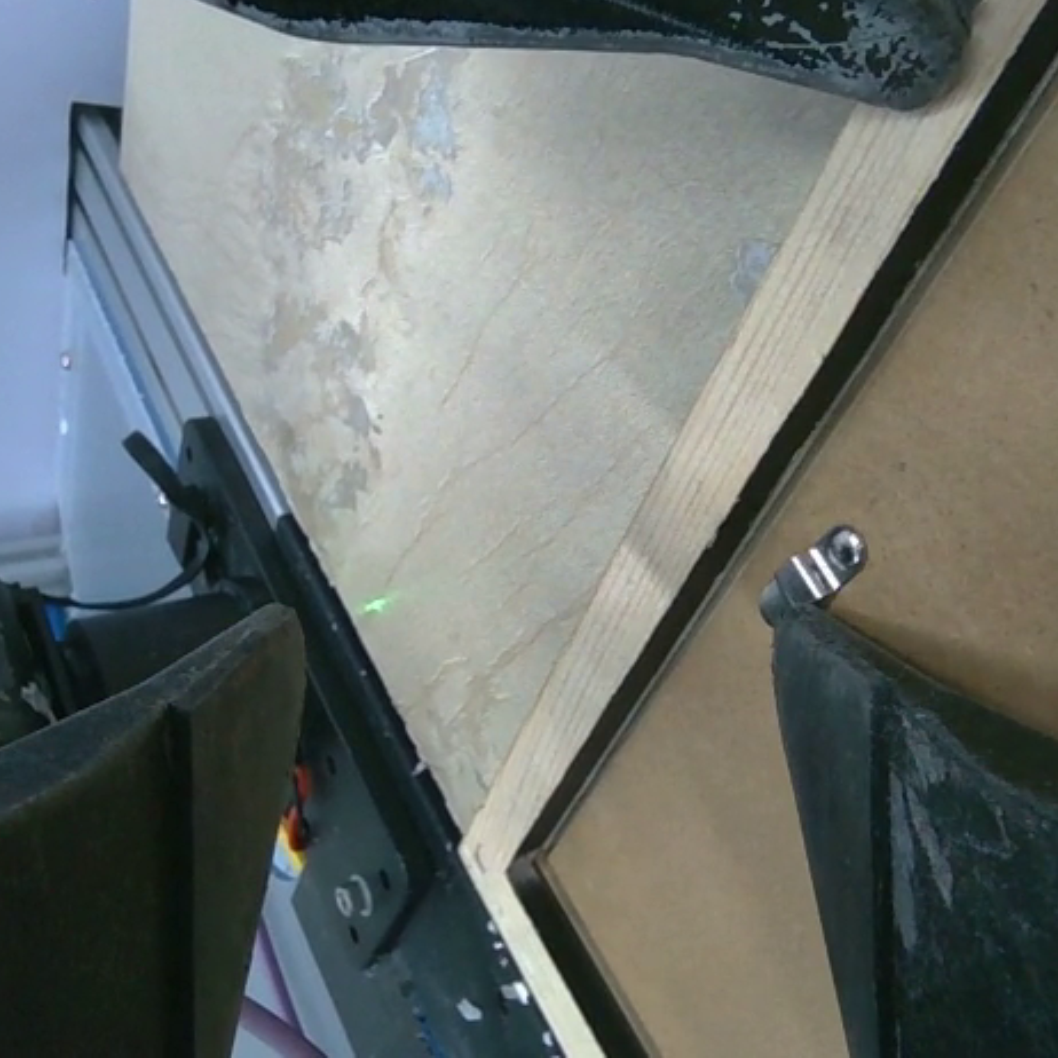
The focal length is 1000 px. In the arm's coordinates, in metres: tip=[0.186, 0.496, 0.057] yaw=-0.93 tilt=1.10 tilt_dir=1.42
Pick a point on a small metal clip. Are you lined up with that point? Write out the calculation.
Small metal clip: pixel (825, 566)
Where the gripper would land if lowered straight down: (661, 600)
Offset right in the picture ≈ 0.026 m
Offset up in the picture ≈ 0.009 m
Picture right, in the arm's axes = (cos(yaw), sin(yaw)) = (cos(-0.93), sin(-0.93)) = (0.598, -0.802)
Picture up, in the arm's axes = (-sin(yaw), cos(yaw)) = (0.802, 0.598)
Move = offset right × picture right + offset up × picture up = 0.026 × (0.598, -0.802) + 0.009 × (0.802, 0.598) = (0.023, -0.015) m
Goal = tip + move = (0.186, 0.496) + (0.023, -0.015) = (0.209, 0.481) m
Distance to move = √(0.023² + (-0.015)²) = 0.027 m
Lined up (within 0.02 m)? 0.027 ≥ 0.02, so no
